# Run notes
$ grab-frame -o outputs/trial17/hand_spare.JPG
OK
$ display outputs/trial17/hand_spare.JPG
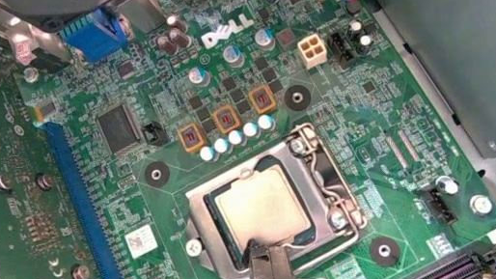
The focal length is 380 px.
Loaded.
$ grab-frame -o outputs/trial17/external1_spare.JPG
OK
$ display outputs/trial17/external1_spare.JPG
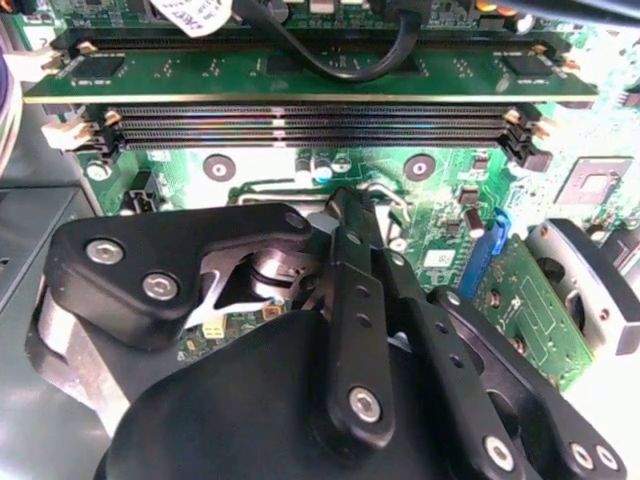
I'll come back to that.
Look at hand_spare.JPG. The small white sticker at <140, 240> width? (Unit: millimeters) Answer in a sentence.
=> The real width of the small white sticker at <140, 240> is roughly 13 mm.
